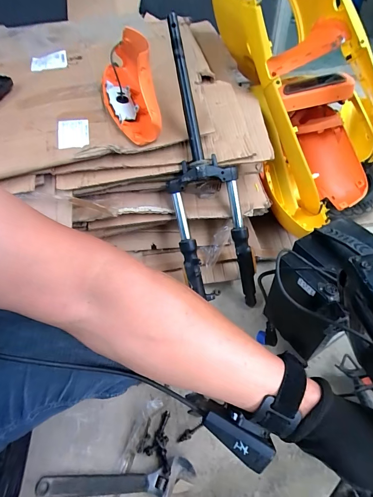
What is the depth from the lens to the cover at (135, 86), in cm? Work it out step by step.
Opposite edges: (124, 28), (144, 145)
Actual size across the view ≈ 27.2 cm
Apparent size = √((144 − 124)² + (145 − 28)²) = 119 px
Focal length ≈ 290 px
Depth = focal length × actual size ÷ apparent size = 290 × 27.2 ÷ 119 = 66.3 cm
